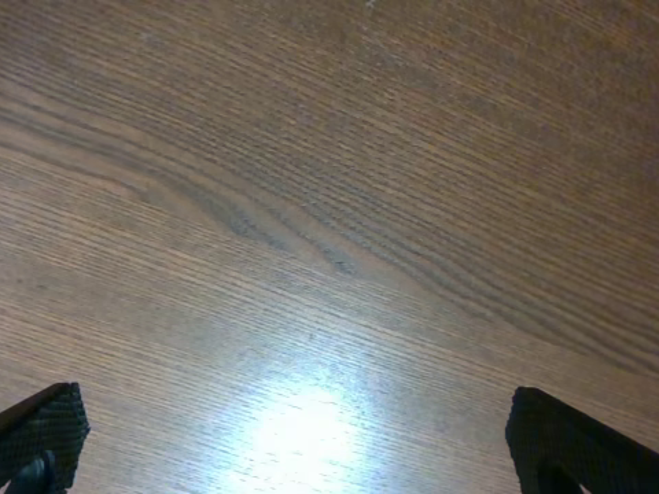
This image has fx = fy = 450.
### Pick the nearer of point (295, 442) and point (150, 249). Tell me briefly.
Point (150, 249) is closer to the camera.

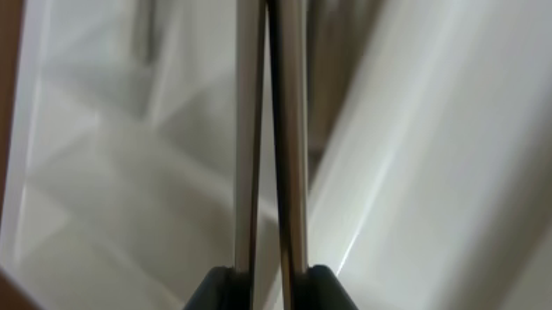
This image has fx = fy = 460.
### Pick the nearer of point (303, 302) and point (194, 259). Tell me briefly.
Point (303, 302) is closer to the camera.

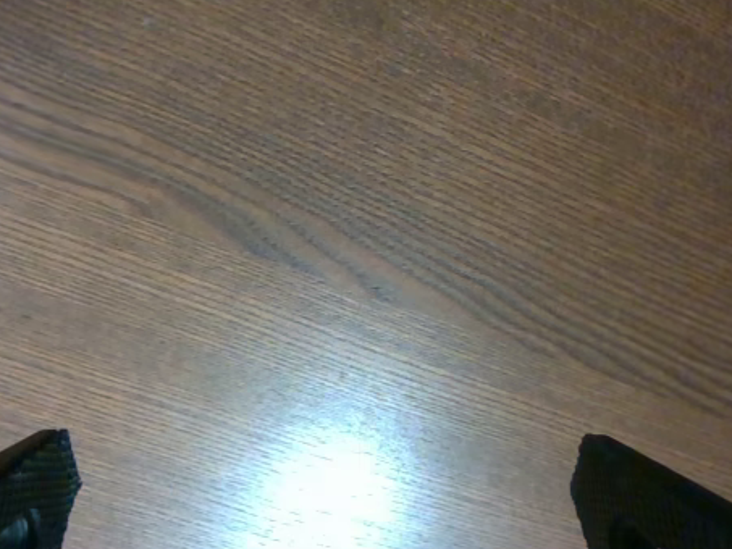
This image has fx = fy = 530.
### Pick the nearer of point (259, 272) and point (401, 509). Tell me briefly.
Point (259, 272) is closer to the camera.

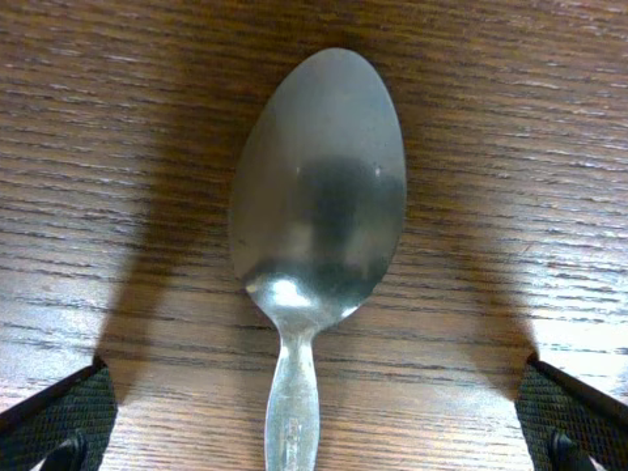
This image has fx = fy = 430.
### Pick the nearer of point (471, 101) and point (331, 372). Tell me briefly.
Point (471, 101) is closer to the camera.

